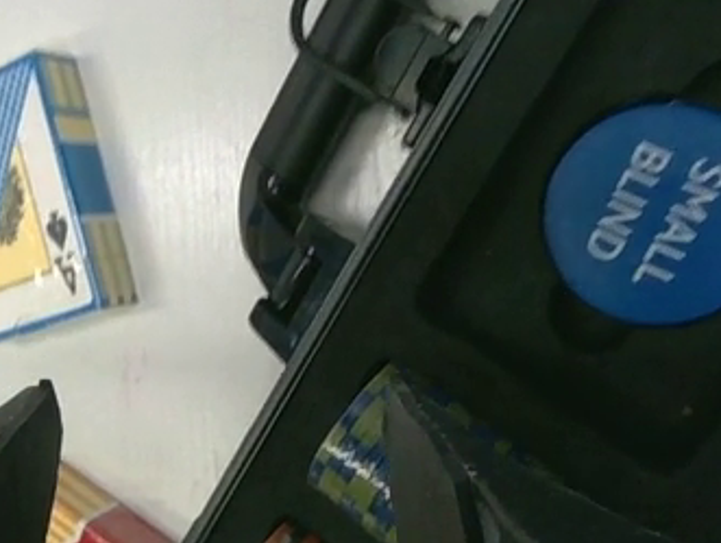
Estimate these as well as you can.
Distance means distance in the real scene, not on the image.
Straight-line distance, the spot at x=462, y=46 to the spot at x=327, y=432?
~9.2 centimetres
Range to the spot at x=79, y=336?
Somewhere near 30.1 centimetres.
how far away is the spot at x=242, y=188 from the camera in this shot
Approximately 25.5 centimetres.
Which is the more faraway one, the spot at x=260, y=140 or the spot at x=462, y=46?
Farther: the spot at x=260, y=140
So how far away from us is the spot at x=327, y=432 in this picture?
I'd estimate 19.5 centimetres.
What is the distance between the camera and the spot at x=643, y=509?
Approximately 18.7 centimetres.
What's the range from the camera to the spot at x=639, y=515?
Estimated at 18.8 centimetres.
